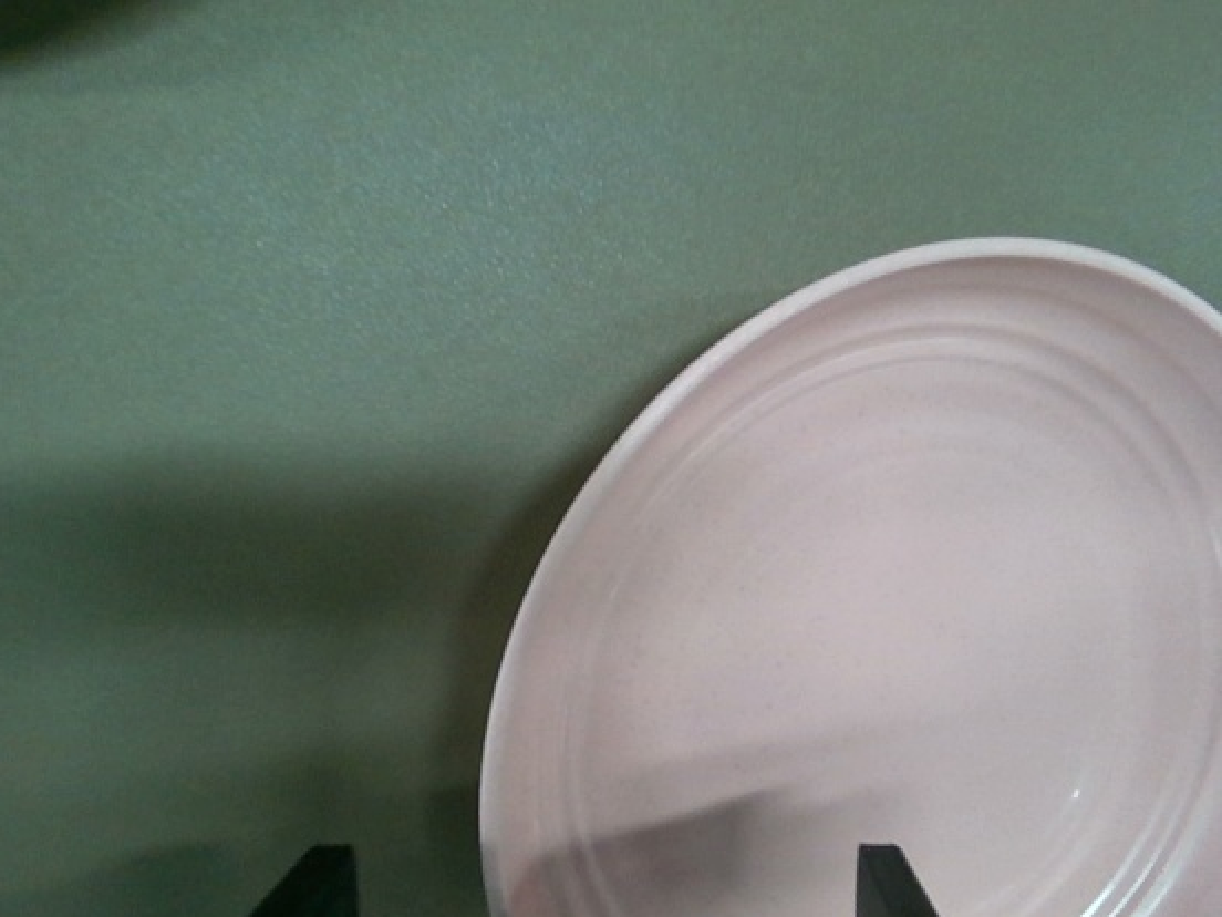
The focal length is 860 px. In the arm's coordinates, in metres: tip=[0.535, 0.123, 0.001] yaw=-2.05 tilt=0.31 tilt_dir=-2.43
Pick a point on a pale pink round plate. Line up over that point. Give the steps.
Pale pink round plate: pixel (961, 570)
Spot straight below the gripper: (599, 845)
Error right in the picture ~ 0.082 m
Error up in the picture ~ 0.050 m
Picture right, in the arm's axes = (cos(yaw), sin(yaw)) = (cos(-2.05), sin(-2.05)) = (-0.461, -0.887)
Picture up, in the arm's axes = (-sin(yaw), cos(yaw)) = (0.887, -0.461)
Move = error right * picture right + error up * picture up = 0.082 * (-0.461, -0.887) + 0.050 * (0.887, -0.461) = (0.007, -0.096) m
Goal = tip + move = (0.535, 0.123) + (0.007, -0.096) = (0.542, 0.027) m
Distance to move = sqrt(0.007**2 + (-0.096)**2) = 0.096 m
Lined up before the move (within 0.02 m)? 0.096 >= 0.02, so no
